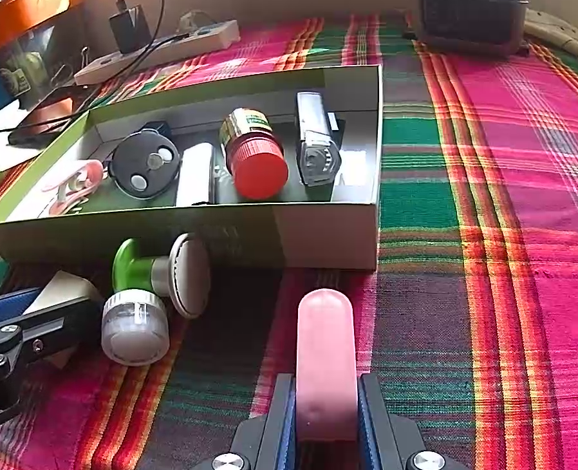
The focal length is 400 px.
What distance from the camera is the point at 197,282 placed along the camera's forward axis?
0.514 ft

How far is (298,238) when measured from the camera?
156 millimetres

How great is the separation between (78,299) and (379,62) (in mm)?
322

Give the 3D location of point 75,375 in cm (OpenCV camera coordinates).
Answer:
(-9.6, 5.8, 14.9)

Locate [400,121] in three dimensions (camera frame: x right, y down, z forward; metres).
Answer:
(0.073, -0.078, 0.252)

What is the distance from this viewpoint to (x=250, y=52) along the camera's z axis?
1.437 ft

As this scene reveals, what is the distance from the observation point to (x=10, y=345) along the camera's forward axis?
10.8 centimetres

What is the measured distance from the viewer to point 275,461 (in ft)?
0.24

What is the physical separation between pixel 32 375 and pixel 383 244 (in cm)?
17.7

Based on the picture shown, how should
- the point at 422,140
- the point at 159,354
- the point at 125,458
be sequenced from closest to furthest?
the point at 125,458 < the point at 159,354 < the point at 422,140

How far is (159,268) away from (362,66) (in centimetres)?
18.0

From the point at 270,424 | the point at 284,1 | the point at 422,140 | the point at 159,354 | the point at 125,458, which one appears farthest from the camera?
the point at 284,1

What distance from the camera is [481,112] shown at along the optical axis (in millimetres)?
249

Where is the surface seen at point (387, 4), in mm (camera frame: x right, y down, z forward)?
(136, -351, 508)

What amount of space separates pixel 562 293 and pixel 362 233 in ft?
0.29

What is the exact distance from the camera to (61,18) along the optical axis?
0.57 meters

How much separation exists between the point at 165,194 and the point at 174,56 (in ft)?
1.15

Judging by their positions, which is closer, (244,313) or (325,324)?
(325,324)

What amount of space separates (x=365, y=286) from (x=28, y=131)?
1.357 feet

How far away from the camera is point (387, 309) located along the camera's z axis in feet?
0.48

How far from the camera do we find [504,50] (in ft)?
1.07

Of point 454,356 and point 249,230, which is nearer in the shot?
point 454,356

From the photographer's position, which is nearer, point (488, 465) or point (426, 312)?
point (488, 465)
